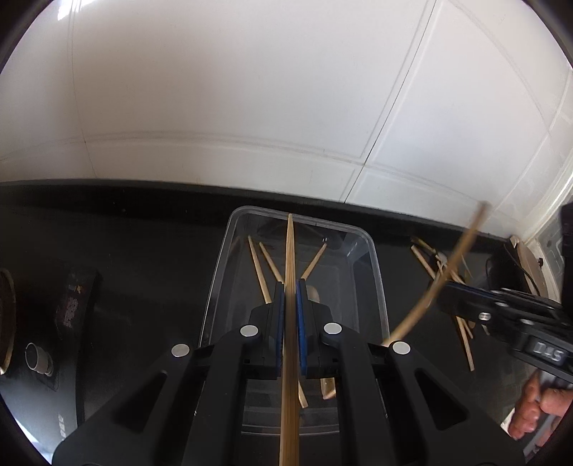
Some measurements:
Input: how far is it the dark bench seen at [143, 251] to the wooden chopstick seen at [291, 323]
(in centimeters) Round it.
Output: About 28 cm.
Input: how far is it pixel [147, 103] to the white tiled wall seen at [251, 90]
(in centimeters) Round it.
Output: About 15 cm.
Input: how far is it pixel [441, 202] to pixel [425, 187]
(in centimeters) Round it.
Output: About 7 cm.
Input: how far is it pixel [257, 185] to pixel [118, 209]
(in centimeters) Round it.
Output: About 26 cm.
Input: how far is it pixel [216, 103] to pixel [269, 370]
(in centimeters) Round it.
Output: About 28 cm.
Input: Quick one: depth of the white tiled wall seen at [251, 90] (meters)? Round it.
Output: Close to 0.22 m.
